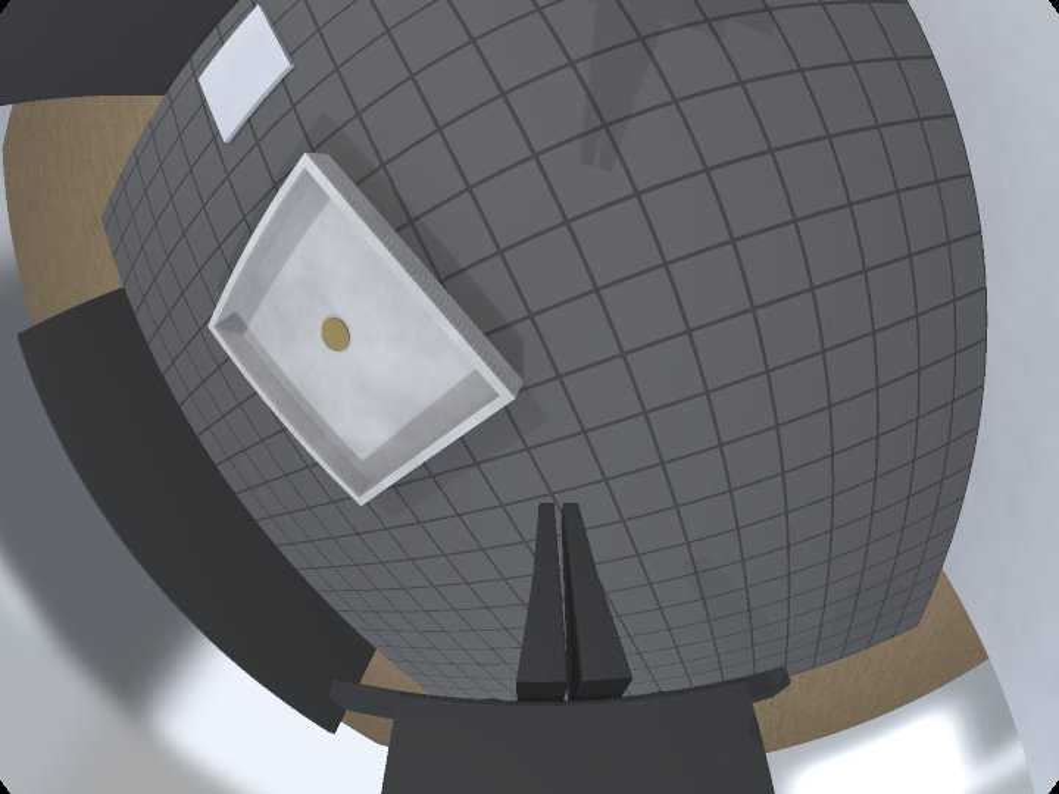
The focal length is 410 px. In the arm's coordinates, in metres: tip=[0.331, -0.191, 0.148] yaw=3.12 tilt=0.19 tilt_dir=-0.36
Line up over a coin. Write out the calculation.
Coin: pixel (336, 334)
Where the gripper would land: (579, 391)
Offset right in the picture ≈ -0.154 m
Offset up in the picture ≈ 0.029 m
Picture right, in the arm's axes = (cos(yaw), sin(yaw)) = (cos(3.12), sin(3.12)) = (-1.000, 0.022)
Picture up, in the arm's axes = (-sin(yaw), cos(yaw)) = (-0.022, -1.000)
Move = offset right × picture right + offset up × picture up = -0.154 × (-1.000, 0.022) + 0.029 × (-0.022, -1.000) = (0.153, -0.032) m
Goal = tip + move = (0.331, -0.191) + (0.153, -0.032) = (0.484, -0.223) m
Length of the move = √(0.153² + (-0.032)²) = 0.156 m
Lined up to begin with (within 0.02 m)? 0.156 ≥ 0.02, so no
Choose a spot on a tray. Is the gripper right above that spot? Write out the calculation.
Tray: pixel (389, 331)
Where the gripper would land: (579, 391)
Offset right in the picture ≈ -0.115 m
Offset up in the picture ≈ 0.031 m
Picture right, in the arm's axes = (cos(yaw), sin(yaw)) = (cos(3.12), sin(3.12)) = (-1.000, 0.022)
Picture up, in the arm's axes = (-sin(yaw), cos(yaw)) = (-0.022, -1.000)
Move = offset right × picture right + offset up × picture up = -0.115 × (-1.000, 0.022) + 0.031 × (-0.022, -1.000) = (0.114, -0.034) m
Goal = tip + move = (0.331, -0.191) + (0.114, -0.034) = (0.445, -0.225) m
Length of the move = √(0.114² + (-0.034)²) = 0.119 m
Lined up (within 0.02 m)? 0.119 ≥ 0.02, so no
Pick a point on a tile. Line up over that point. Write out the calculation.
Tile: pixel (244, 72)
Where the gripper would land: (579, 391)
Offset right in the picture ≈ -0.226 m
Offset up in the picture ≈ 0.221 m
Picture right, in the arm's axes = (cos(yaw), sin(yaw)) = (cos(3.12), sin(3.12)) = (-1.000, 0.022)
Picture up, in the arm's axes = (-sin(yaw), cos(yaw)) = (-0.022, -1.000)
Move = offset right × picture right + offset up × picture up = -0.226 × (-1.000, 0.022) + 0.221 × (-0.022, -1.000) = (0.221, -0.226) m
Goal = tip + move = (0.331, -0.191) + (0.221, -0.226) = (0.552, -0.417) m
Length of the move = √(0.221² + (-0.226)²) = 0.316 m
Lined up to begin with (within 0.02 m)? 0.316 ≥ 0.02, so no
